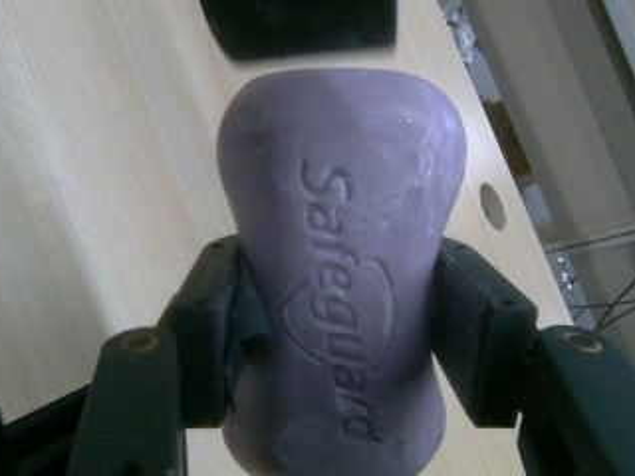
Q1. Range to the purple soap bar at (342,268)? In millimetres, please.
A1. I'd say 75 millimetres.

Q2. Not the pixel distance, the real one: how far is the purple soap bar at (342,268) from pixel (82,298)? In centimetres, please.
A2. About 12.1 centimetres.

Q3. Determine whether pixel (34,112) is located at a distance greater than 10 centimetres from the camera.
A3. yes

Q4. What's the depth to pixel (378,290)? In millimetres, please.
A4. Looks like 77 millimetres.

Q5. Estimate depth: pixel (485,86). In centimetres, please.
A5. Around 136.0 centimetres.

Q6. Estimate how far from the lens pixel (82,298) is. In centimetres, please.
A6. It's about 15.4 centimetres away.

